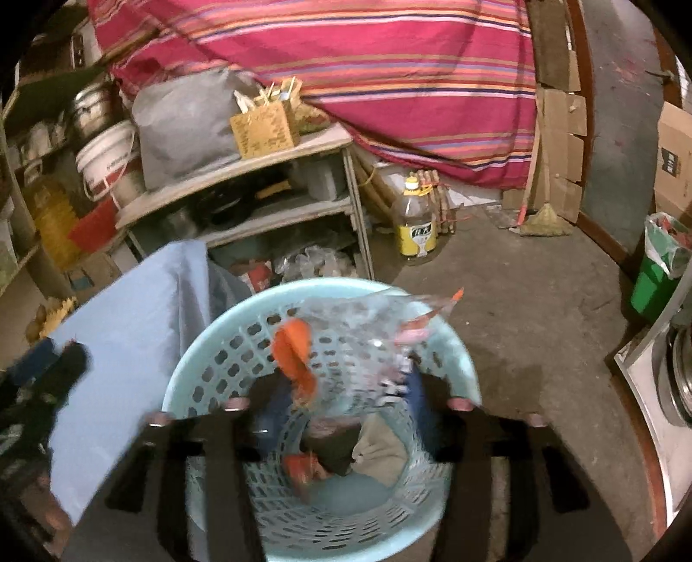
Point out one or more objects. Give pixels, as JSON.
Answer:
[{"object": "clear plastic wrapper", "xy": [358, 341]}]

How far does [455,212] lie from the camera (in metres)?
1.276

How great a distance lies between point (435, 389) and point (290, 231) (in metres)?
1.010

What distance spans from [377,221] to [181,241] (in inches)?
31.87

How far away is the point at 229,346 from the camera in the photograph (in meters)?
0.252

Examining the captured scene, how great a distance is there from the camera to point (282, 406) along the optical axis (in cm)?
8.9

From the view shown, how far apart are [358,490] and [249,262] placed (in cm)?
88.7

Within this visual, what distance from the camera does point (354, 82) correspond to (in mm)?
756

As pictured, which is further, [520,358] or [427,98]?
[427,98]

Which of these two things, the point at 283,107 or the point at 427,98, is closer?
the point at 283,107

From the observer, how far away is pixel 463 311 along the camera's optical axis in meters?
0.842

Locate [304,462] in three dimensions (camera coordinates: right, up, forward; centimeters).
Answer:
(-5.5, -23.3, 28.8)

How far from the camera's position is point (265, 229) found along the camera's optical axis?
30.26 inches

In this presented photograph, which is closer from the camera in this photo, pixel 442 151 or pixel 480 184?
pixel 442 151

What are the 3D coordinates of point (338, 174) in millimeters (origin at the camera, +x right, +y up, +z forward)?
(-23, 309, 705)

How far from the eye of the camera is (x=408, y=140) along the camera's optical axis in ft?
3.053

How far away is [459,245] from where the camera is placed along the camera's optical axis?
3.587 feet

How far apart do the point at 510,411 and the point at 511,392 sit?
5.7 centimetres
